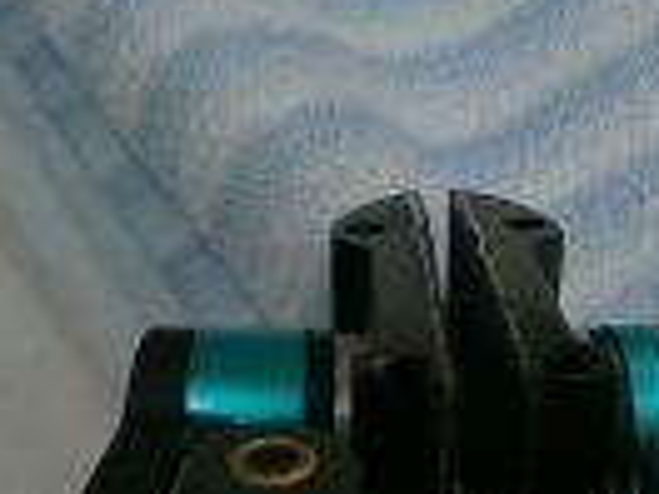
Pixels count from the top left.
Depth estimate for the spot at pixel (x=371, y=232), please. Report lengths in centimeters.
10.5
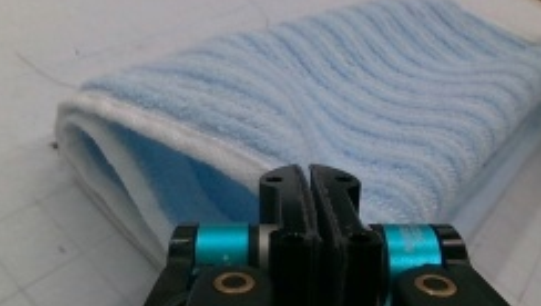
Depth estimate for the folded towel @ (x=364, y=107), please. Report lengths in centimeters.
21.6
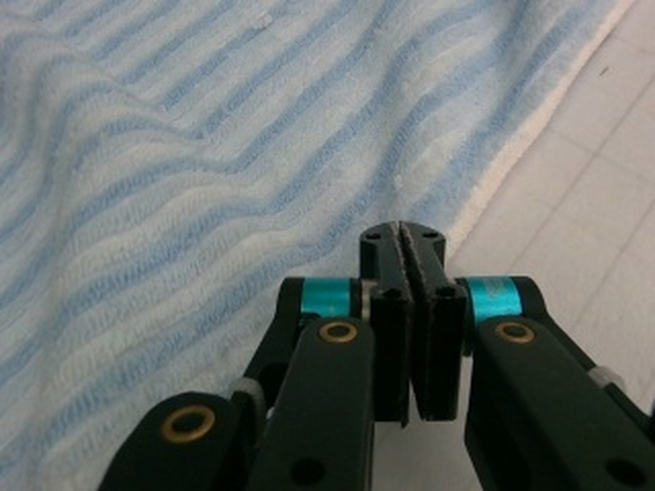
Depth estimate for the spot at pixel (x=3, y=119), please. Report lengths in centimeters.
15.7
